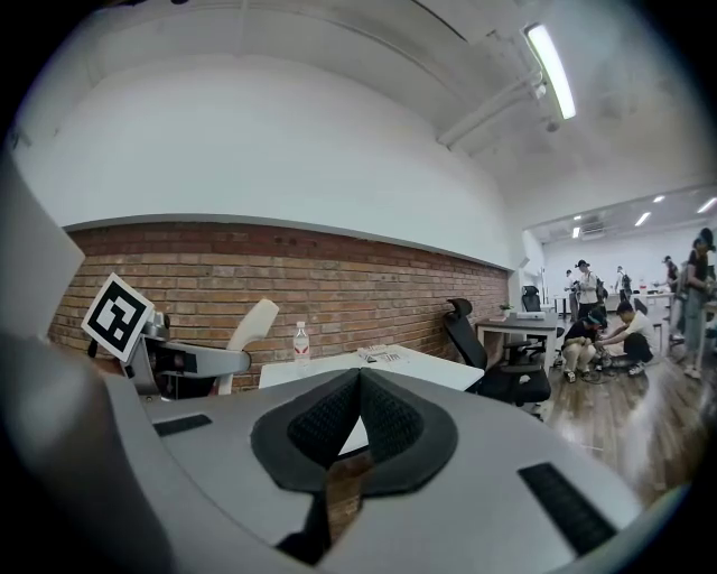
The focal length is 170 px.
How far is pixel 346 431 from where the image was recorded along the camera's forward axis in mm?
88

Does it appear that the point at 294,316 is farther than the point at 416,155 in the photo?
No

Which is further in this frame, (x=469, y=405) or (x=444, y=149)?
(x=444, y=149)

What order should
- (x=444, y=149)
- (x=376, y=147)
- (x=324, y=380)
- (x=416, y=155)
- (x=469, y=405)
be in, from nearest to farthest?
(x=469, y=405) < (x=324, y=380) < (x=376, y=147) < (x=416, y=155) < (x=444, y=149)

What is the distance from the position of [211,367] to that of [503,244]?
9.736 ft

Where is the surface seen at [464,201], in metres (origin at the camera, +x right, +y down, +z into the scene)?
(1.090, -0.887, 1.512)

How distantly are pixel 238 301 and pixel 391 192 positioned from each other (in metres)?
1.097

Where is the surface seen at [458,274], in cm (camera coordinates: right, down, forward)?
(97.1, -11.3, 154.0)

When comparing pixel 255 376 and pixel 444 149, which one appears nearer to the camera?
pixel 255 376

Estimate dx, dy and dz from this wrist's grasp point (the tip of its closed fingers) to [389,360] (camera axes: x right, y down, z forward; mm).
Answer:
(135, 285, 614)

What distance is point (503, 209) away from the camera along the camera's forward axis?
7.474ft

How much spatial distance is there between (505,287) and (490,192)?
1521mm

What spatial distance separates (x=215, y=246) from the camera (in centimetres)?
66.6

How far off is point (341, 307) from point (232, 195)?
2.560 feet

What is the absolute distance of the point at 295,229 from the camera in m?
0.860

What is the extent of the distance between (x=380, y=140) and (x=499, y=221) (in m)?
2.157

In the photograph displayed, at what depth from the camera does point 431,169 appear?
1.300 metres

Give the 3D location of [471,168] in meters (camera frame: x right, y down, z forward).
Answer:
(1.493, -1.582, 1.783)

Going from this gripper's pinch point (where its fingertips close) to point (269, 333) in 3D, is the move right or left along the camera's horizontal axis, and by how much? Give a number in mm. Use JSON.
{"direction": "left", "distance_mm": 441}

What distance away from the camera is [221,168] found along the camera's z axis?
56.0cm

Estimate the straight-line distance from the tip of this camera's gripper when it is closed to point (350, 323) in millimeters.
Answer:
872

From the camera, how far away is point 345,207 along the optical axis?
2.808 ft

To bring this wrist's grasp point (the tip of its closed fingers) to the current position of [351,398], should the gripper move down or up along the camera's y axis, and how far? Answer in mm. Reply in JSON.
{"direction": "down", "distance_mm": 18}

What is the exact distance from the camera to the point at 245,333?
0.605ft

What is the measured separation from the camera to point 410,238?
41.80 inches

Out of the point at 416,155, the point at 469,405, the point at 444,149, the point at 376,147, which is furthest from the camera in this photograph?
the point at 444,149

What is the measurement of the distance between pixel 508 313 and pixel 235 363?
102.67 inches
